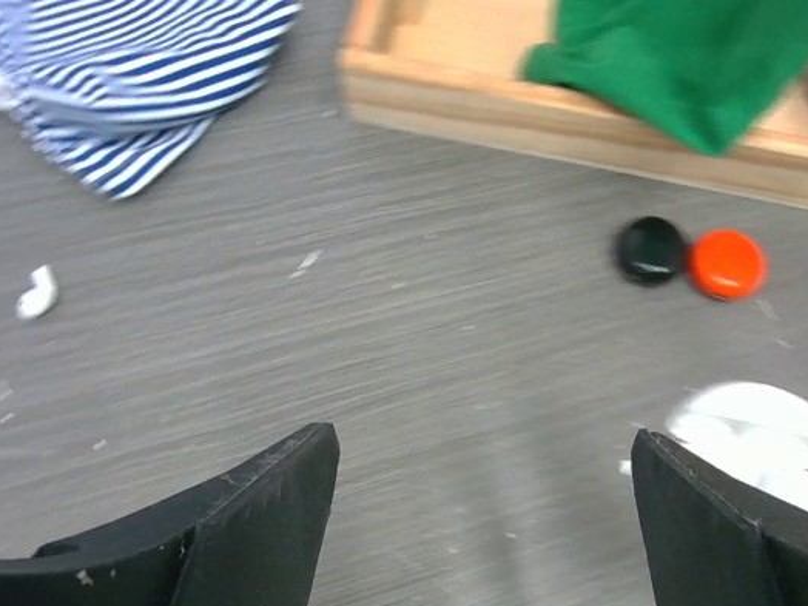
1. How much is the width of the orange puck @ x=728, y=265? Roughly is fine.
5 cm
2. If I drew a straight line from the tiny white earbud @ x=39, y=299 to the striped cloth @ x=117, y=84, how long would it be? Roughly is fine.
14 cm
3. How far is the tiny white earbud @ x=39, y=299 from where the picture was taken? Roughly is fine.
36 cm
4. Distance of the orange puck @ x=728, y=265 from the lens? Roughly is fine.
40 cm
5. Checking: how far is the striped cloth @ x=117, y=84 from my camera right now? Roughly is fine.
37 cm
